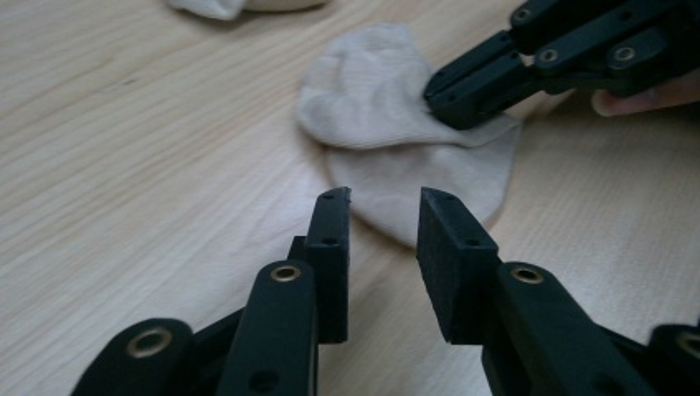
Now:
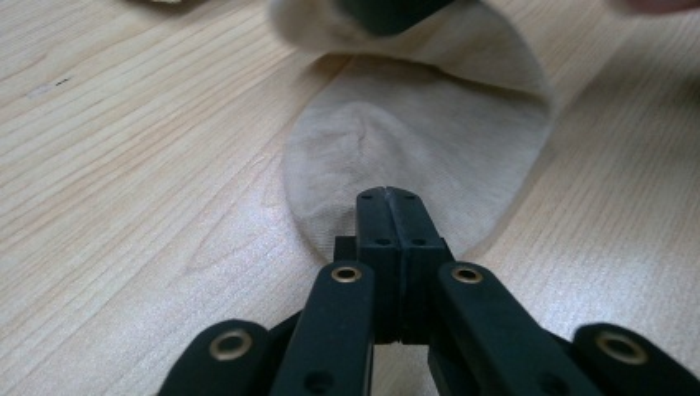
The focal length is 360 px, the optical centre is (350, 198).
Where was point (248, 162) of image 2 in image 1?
[294, 160]
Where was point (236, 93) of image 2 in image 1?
[282, 101]
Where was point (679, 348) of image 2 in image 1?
[631, 320]
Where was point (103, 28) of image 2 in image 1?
[161, 37]
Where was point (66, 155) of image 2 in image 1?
[138, 145]
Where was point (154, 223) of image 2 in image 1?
[217, 205]
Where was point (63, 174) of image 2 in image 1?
[136, 160]
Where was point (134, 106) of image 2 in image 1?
[194, 107]
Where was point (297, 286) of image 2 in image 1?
hidden
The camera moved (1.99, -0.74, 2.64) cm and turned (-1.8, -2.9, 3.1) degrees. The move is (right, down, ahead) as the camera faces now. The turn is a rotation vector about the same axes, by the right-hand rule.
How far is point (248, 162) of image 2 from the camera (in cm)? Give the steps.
Same point in image 1: (294, 160)
Lens distortion: small
With the camera's turn undone = (294, 160) rotated by (1.8, 2.9, -3.1) degrees = (310, 151)
Parallax in x = 310 - 248 = 62 px
Pixels from centre = 310 - 350 = -40 px
Depth = (focal length · move right - pixels from centre · move ahead) / parallax = (360 · 1.99 - (-40) · 2.64) / 62 = (716.4 - (-105.6)) / 62 = 822 / 62 = 13.3 cm
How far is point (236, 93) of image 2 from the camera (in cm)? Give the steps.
Same point in image 1: (282, 101)
Lens distortion: small
With the camera's turn undone = (282, 101) rotated by (1.8, 2.9, -3.1) degrees = (295, 93)
Parallax in x = 295 - 236 = 59 px
Pixels from centre = 295 - 350 = -55 px
Depth = (focal length · move right - pixels from centre · move ahead) / parallax = (360 · 1.99 - (-55) · 2.64) / 59 = (716.4 - (-145.2)) / 59 = 861.6 / 59 = 14.6 cm
